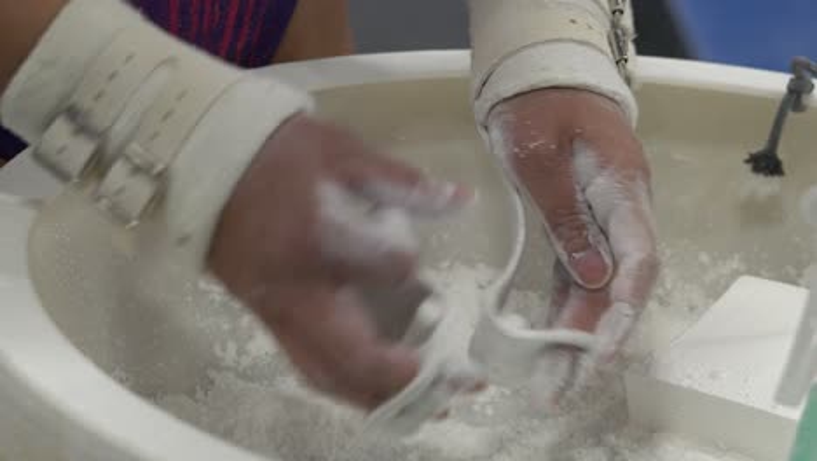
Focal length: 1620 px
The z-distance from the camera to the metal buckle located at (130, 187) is 69.4 centimeters.
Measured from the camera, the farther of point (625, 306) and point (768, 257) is point (768, 257).
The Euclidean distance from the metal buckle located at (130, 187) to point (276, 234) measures 8.5 centimeters.
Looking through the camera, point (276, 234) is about 64.6 centimeters away.
